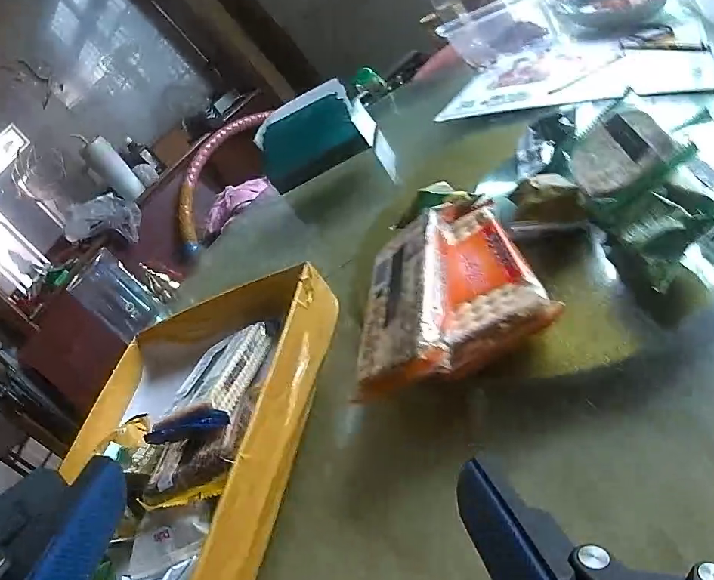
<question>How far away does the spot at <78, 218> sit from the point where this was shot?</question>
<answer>Around 124.5 cm.</answer>
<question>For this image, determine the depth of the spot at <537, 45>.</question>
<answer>Around 53.4 cm.</answer>
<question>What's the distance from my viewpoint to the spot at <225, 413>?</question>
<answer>Around 25.2 cm.</answer>
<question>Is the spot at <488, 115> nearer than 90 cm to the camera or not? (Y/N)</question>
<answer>Y.</answer>
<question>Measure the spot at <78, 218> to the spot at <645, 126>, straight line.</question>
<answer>Around 144.8 cm.</answer>
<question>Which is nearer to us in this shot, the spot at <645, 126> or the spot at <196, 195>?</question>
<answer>The spot at <645, 126>.</answer>
